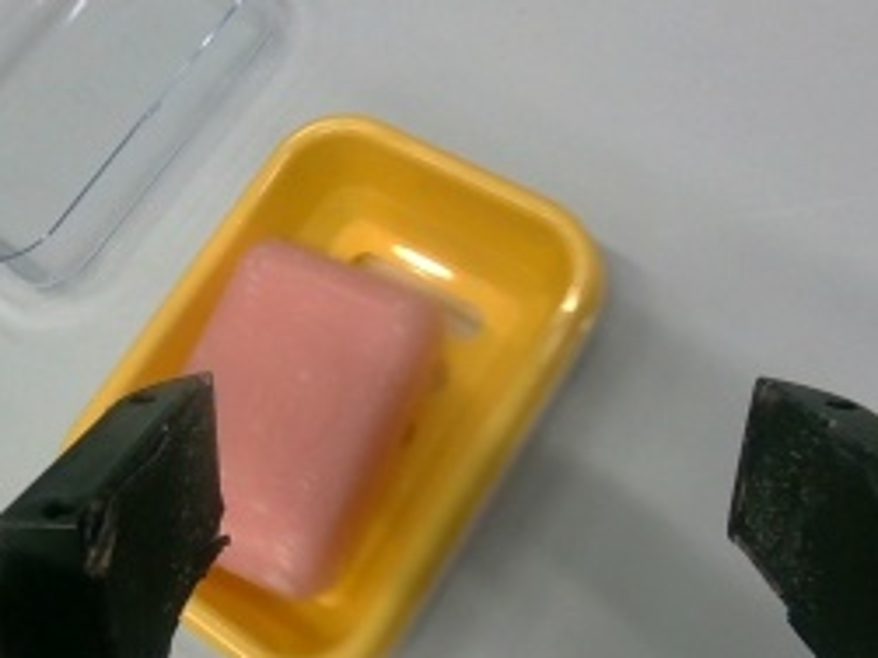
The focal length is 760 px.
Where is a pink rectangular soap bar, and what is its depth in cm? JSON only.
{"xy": [323, 337], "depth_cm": 17.7}
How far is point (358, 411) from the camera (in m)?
0.171
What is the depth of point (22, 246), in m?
0.249
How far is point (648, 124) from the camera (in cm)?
22.7
